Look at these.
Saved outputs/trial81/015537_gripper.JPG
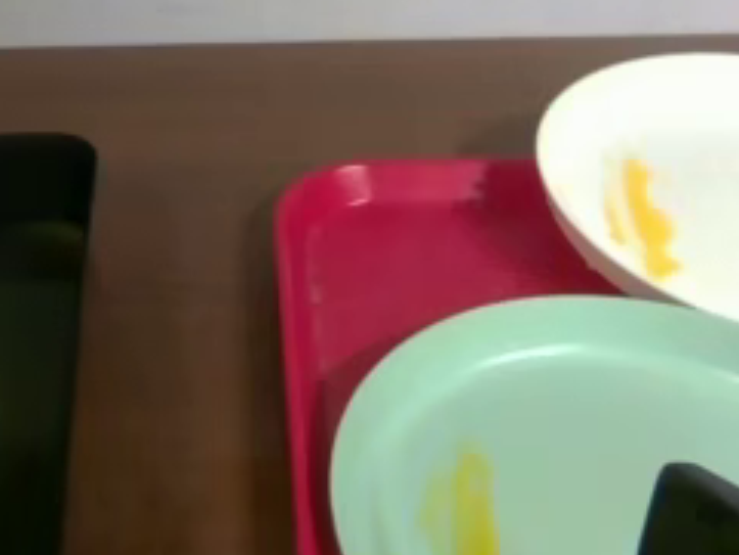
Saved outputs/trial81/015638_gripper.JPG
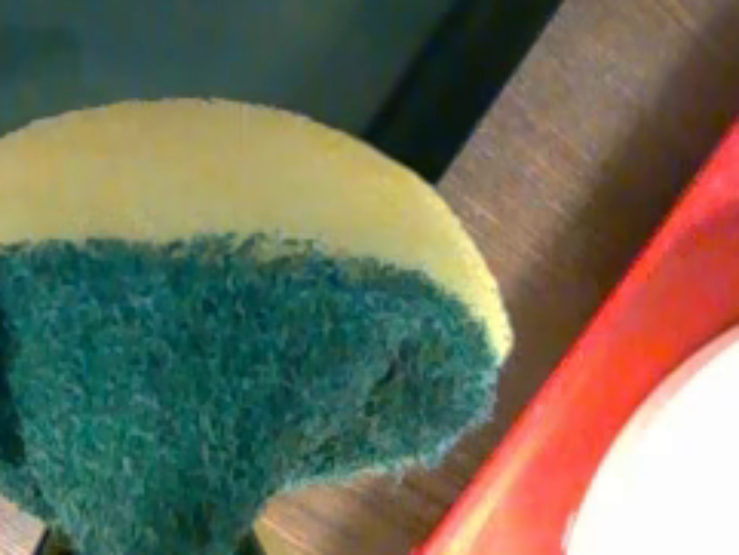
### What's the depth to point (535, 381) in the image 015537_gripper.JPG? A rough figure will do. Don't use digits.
Thirty-seven centimetres.

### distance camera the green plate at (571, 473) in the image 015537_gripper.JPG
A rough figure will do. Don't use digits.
Thirty-four centimetres.

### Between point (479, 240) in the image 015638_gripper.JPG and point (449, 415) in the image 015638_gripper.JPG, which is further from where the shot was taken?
Point (479, 240) in the image 015638_gripper.JPG.

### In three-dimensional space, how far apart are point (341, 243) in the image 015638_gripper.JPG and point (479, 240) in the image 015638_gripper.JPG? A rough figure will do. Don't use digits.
Twenty-two centimetres.

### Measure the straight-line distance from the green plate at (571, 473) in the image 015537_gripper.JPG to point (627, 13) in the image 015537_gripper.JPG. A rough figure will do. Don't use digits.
Thirty-eight centimetres.

